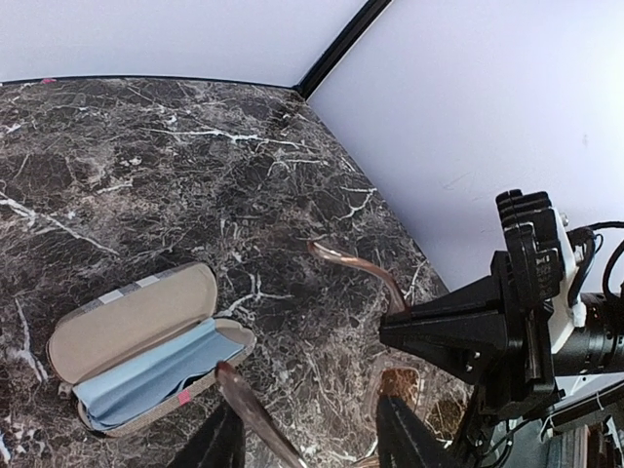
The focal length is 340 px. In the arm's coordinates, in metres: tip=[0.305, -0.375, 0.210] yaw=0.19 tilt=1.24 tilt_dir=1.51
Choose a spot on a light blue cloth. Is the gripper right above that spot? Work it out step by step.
Light blue cloth: pixel (118, 395)
Spot straight below the gripper: (164, 445)
Error right in the image: about -0.045 m
Error up in the image: about 0.027 m
Image right, in the arm's axes = (cos(yaw), sin(yaw)) = (cos(0.19), sin(0.19)) = (0.982, 0.189)
Image up, in the arm's axes = (-sin(yaw), cos(yaw)) = (-0.189, 0.982)
Move = error right * image right + error up * image up = -0.045 * (0.982, 0.189) + 0.027 * (-0.189, 0.982) = (-0.049, 0.018) m
Target = tip + move = (0.305, -0.375) + (-0.049, 0.018) = (0.256, -0.357) m
Length of the move = sqrt((-0.049)^2 + 0.018^2) = 0.052 m
Lined up (within 0.02 m)? 0.052 >= 0.02, so no
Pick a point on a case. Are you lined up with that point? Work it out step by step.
Case: pixel (109, 336)
Spot straight below the gripper: (164, 445)
Error right in the image: about -0.063 m
Error up in the image: about 0.066 m
Image right, in the arm's axes = (cos(yaw), sin(yaw)) = (cos(0.19), sin(0.19)) = (0.982, 0.189)
Image up, in the arm's axes = (-sin(yaw), cos(yaw)) = (-0.189, 0.982)
Move = error right * image right + error up * image up = -0.063 * (0.982, 0.189) + 0.066 * (-0.189, 0.982) = (-0.074, 0.053) m
Target = tip + move = (0.305, -0.375) + (-0.074, 0.053) = (0.231, -0.322) m
Length of the move = sqrt((-0.074)^2 + 0.053^2) = 0.091 m
Lined up (within 0.02 m)? 0.091 >= 0.02, so no
